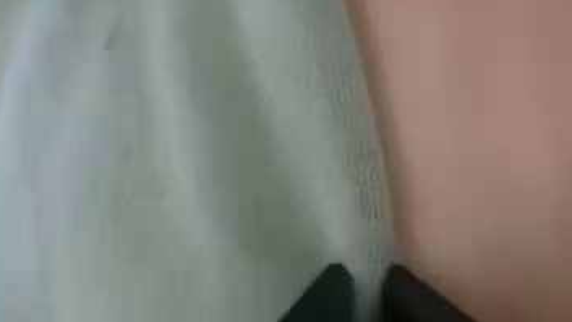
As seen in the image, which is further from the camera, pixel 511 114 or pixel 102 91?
pixel 102 91

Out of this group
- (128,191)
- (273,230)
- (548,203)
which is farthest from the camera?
(128,191)

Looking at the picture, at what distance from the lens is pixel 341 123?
11.3 centimetres

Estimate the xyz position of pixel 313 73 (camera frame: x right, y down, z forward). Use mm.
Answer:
(6, -19, 117)

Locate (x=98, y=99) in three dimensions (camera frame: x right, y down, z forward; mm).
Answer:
(-50, -16, 146)

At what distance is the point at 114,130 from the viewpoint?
0.469 feet

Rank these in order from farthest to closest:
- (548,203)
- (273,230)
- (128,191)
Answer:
(128,191) → (273,230) → (548,203)

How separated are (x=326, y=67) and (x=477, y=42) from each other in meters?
0.032

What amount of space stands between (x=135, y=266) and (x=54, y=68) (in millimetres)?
62

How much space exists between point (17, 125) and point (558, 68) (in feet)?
0.475

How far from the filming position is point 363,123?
0.365ft

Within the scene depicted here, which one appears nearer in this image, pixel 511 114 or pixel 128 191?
pixel 511 114

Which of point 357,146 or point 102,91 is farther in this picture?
point 102,91

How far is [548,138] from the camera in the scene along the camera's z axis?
3.67 inches

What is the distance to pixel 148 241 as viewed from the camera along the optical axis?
0.135m

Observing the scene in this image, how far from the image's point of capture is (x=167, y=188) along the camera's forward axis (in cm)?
13.3

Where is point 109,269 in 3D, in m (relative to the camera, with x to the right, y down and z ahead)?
(-0.047, 0.029, 0.140)

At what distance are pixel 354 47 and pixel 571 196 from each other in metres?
0.053

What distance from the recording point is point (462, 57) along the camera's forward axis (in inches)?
4.04

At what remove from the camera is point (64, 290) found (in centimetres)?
14.7

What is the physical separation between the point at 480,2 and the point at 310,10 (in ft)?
0.119

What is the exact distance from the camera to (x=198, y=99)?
0.426 ft

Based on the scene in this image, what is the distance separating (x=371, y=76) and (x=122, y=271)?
8.1 centimetres
